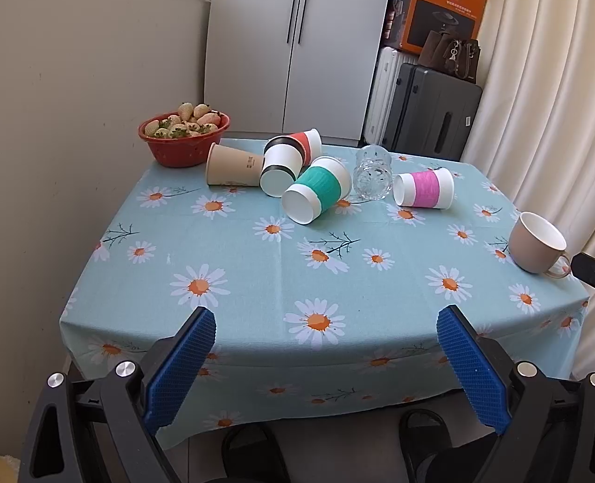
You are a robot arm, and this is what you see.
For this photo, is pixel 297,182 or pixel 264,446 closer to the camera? pixel 297,182
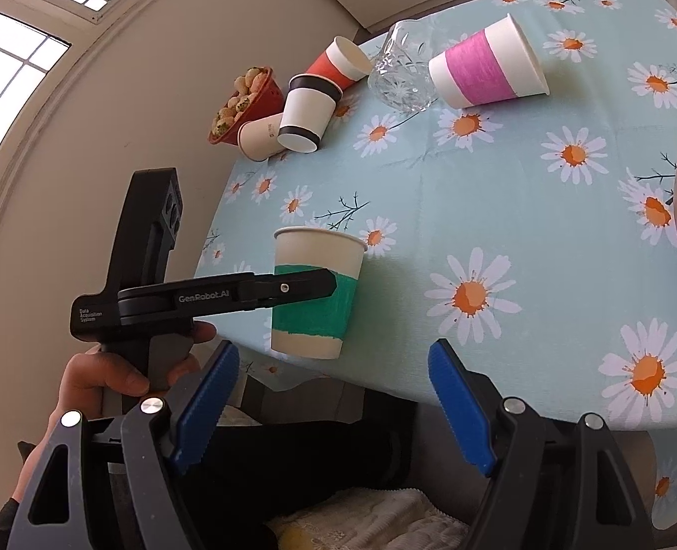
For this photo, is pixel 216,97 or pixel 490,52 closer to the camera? pixel 490,52
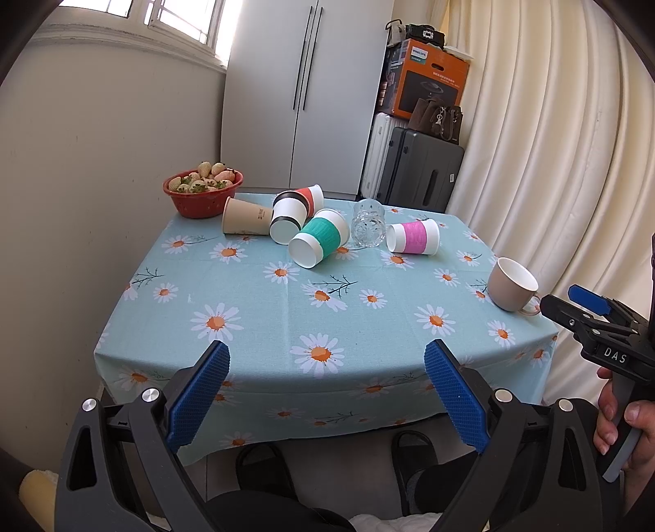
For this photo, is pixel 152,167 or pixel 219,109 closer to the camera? pixel 152,167
